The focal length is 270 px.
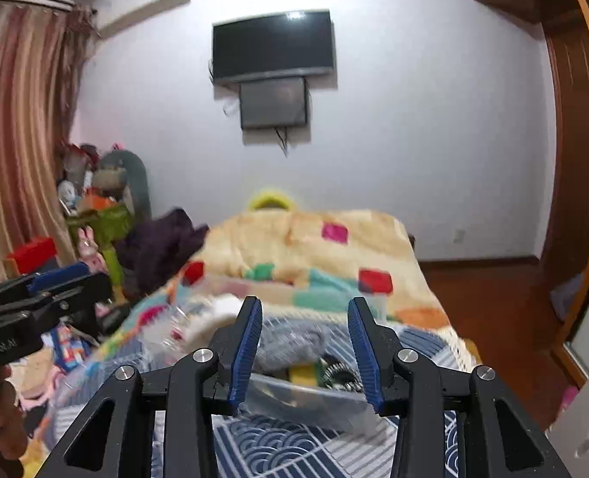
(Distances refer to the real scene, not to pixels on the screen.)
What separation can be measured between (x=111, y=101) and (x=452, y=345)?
7.666 feet

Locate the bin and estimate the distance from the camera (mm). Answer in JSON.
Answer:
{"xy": [310, 400], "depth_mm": 197}

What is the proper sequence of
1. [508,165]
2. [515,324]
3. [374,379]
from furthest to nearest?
[508,165]
[515,324]
[374,379]

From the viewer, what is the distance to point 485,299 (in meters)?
1.31

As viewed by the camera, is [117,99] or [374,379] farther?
[117,99]

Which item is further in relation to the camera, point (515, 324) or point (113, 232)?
point (113, 232)

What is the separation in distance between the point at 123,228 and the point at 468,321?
6.999ft

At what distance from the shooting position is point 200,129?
153.5 centimetres

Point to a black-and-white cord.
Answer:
(339, 376)

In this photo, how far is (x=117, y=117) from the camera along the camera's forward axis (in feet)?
5.03

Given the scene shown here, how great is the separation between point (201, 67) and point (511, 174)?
221.1 cm

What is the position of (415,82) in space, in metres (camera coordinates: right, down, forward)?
(0.719, -0.944, 1.294)

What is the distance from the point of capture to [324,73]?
1.35 metres

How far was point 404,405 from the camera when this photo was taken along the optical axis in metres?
0.06

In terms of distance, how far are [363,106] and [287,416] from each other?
1561mm

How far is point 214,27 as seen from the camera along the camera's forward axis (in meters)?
1.23

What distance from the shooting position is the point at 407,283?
0.60 metres

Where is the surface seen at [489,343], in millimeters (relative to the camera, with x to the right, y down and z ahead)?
(953, 513, 988)

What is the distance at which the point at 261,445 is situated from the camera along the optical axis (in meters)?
0.20
